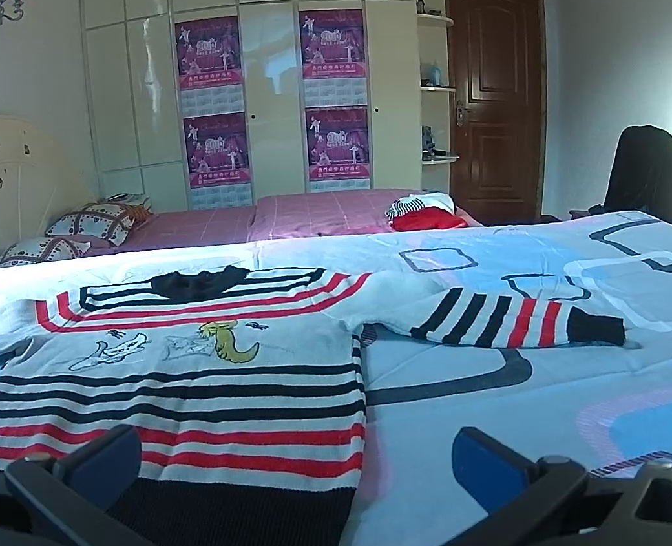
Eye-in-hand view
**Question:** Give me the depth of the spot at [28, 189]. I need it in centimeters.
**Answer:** 192.7cm.

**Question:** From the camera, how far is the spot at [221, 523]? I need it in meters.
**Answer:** 0.308m.

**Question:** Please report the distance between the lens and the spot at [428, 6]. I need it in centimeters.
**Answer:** 313.4cm.

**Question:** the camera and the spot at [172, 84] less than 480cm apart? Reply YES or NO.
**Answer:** YES.

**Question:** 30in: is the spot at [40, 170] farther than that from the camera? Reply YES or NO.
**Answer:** YES.

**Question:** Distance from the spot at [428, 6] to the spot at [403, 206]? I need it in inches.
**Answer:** 79.4in.

